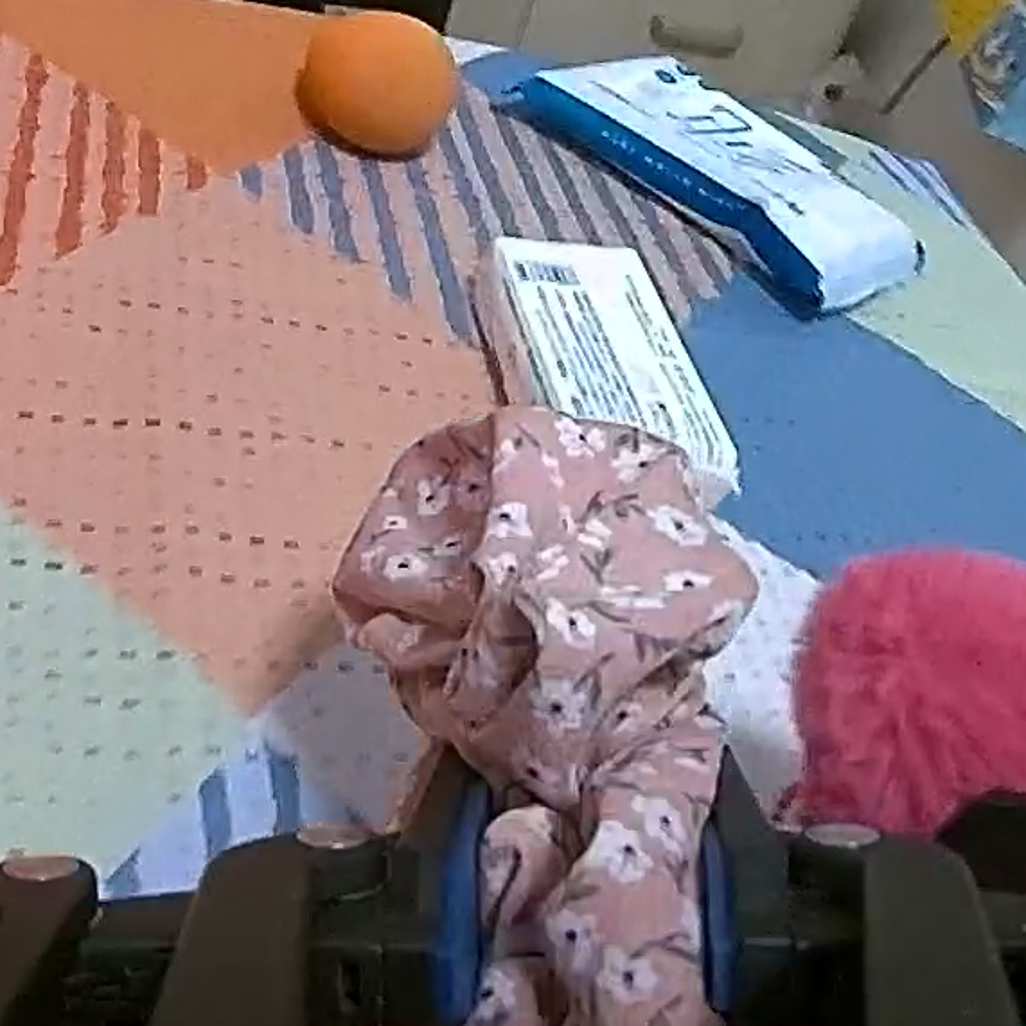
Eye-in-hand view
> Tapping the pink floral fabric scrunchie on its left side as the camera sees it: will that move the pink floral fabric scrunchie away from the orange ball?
yes
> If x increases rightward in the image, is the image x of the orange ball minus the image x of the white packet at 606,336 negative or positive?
negative
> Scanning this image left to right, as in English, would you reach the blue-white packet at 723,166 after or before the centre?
after
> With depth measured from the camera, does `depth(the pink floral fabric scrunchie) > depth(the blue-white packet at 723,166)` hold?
no
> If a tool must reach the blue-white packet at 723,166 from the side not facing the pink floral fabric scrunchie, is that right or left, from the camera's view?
right
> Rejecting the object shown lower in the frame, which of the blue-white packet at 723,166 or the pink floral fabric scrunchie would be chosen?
the blue-white packet
